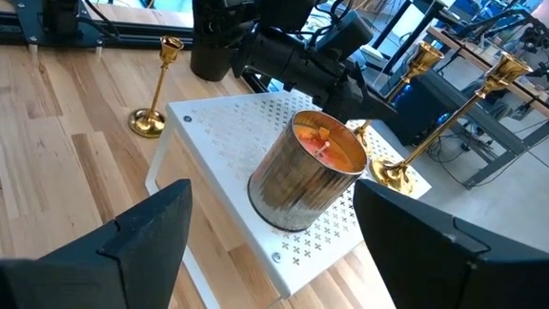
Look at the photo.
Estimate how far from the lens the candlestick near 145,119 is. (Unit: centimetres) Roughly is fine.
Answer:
52 cm
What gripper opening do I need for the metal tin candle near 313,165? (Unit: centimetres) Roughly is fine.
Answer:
7 cm
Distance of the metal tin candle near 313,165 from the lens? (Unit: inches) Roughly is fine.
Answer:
9 in
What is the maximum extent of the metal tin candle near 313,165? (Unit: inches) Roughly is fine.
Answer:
5 in
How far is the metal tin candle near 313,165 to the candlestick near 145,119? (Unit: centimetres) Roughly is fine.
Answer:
36 cm
